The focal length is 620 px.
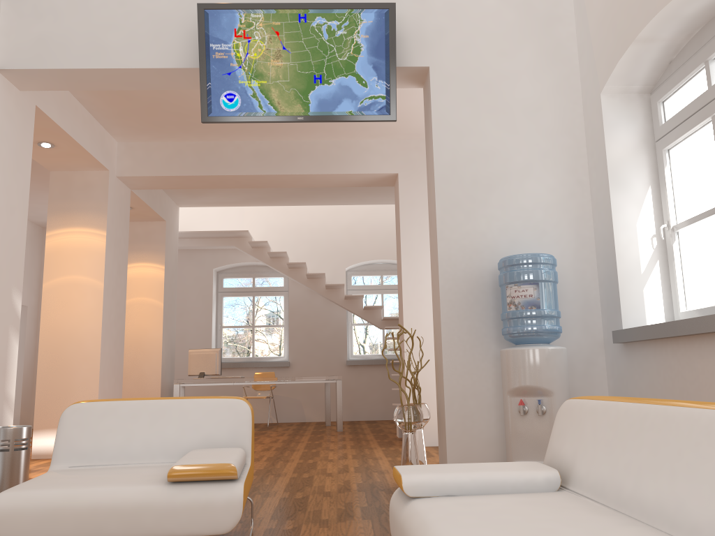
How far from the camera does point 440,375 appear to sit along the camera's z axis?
14.2 feet

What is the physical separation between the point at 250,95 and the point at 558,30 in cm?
236

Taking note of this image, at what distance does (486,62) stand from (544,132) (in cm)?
68

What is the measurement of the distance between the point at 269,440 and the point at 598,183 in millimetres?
4992

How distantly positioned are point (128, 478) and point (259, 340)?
1016 centimetres

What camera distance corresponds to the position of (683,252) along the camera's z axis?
3958 millimetres

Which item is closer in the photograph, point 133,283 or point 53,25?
point 53,25

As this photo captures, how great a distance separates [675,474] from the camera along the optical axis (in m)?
1.51

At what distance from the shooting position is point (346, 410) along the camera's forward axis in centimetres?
1038

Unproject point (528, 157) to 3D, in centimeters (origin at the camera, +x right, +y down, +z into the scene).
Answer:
(124, -80, 448)

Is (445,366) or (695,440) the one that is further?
(445,366)

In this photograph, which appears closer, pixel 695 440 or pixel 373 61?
pixel 695 440

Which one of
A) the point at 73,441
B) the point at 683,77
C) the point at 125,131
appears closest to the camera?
the point at 73,441

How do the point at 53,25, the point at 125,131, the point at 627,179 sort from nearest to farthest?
the point at 627,179 → the point at 53,25 → the point at 125,131

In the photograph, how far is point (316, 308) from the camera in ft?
35.0

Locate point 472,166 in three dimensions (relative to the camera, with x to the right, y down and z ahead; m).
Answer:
(0.83, -0.73, 4.46)

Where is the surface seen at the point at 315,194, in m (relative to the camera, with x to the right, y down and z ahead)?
(-0.61, -1.08, 9.12)

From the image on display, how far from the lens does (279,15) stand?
4.34 metres

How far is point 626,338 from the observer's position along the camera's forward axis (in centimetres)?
378

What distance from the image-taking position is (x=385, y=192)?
9119 millimetres

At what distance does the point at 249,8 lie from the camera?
4.32 m

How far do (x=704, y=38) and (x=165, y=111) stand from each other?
471 centimetres

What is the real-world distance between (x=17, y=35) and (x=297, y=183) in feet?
11.0
